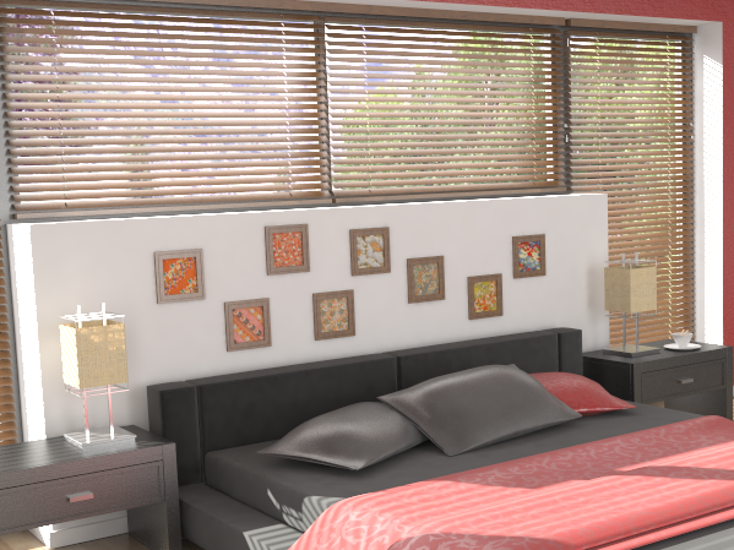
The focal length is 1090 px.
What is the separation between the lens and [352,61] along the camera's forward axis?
194 inches

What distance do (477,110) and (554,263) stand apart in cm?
85

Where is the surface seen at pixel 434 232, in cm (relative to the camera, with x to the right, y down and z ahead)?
(30, -19, 490)

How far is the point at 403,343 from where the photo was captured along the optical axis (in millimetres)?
4840

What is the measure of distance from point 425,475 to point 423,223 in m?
1.53

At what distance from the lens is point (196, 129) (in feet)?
15.0

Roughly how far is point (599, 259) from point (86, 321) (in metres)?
2.70

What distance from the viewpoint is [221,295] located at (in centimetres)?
434

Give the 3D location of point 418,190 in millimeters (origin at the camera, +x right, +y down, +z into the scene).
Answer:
(244, -400, 5182)

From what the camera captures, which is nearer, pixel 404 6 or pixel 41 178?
pixel 41 178

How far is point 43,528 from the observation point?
4.03 meters

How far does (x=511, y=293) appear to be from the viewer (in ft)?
17.0

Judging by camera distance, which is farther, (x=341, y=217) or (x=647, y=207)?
(x=647, y=207)

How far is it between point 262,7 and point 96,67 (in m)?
0.81

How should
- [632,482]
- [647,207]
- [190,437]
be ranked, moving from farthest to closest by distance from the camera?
1. [647,207]
2. [190,437]
3. [632,482]

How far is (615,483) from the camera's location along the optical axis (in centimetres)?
328

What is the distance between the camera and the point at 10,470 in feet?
11.4

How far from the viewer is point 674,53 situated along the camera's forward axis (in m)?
6.19

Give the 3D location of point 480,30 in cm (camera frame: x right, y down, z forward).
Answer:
(56, -120, 540)

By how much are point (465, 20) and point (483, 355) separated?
5.47 ft

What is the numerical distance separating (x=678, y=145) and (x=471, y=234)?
180cm

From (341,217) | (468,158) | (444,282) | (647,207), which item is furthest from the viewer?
(647,207)

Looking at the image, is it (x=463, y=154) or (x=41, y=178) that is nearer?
(x=41, y=178)
